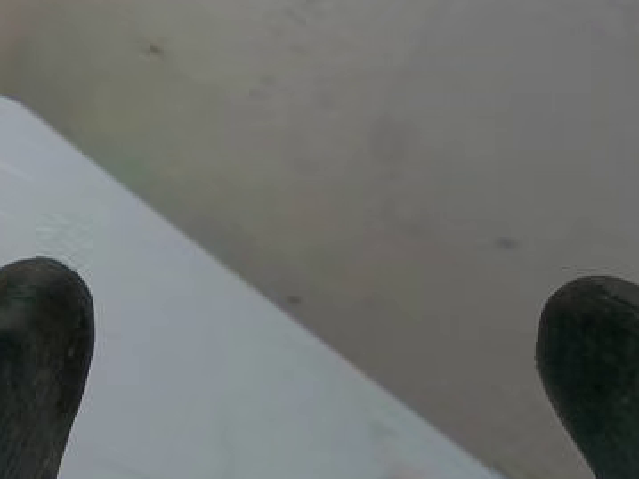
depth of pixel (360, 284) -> about 82.5 cm
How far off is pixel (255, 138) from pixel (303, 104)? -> about 7.5 cm
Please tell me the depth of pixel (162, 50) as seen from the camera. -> about 97.5 cm
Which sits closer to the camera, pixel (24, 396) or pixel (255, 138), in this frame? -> pixel (24, 396)
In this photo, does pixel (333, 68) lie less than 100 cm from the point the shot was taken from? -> yep
